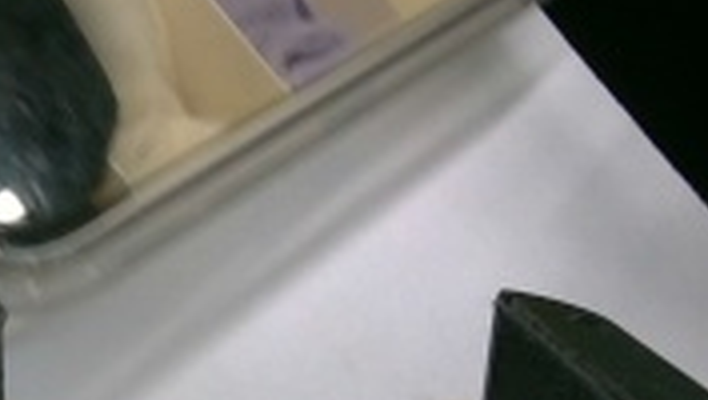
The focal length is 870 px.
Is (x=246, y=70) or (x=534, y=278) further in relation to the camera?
(x=534, y=278)

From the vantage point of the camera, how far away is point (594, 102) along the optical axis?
398mm

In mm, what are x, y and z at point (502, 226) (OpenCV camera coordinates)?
(51, 10, 333)

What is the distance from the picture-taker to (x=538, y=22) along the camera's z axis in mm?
401

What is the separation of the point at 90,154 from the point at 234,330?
0.297ft

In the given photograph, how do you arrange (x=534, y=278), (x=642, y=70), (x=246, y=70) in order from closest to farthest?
(x=246, y=70), (x=534, y=278), (x=642, y=70)

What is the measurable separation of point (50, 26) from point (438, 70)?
20.2 cm

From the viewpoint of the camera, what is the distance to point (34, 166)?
159 millimetres

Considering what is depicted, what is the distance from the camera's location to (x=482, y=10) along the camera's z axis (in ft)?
0.839

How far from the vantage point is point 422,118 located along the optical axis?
1.096ft

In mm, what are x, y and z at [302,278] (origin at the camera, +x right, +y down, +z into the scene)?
(-16, 24, 270)

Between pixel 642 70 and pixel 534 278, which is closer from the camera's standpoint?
pixel 534 278

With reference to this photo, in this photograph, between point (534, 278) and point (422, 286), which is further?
point (534, 278)

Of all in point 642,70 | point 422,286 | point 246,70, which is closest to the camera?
point 246,70

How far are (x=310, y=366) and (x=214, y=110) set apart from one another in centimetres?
8.0

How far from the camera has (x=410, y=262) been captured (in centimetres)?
29.9

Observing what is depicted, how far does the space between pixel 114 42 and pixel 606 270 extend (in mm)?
221

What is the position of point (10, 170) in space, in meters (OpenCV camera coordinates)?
(-0.063, -0.006, 0.154)

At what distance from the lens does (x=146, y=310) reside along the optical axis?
0.766 ft

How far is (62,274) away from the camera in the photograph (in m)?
0.150

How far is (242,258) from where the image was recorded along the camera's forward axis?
0.260 m

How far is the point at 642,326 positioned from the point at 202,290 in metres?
0.183

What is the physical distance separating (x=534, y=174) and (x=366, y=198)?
0.084 m
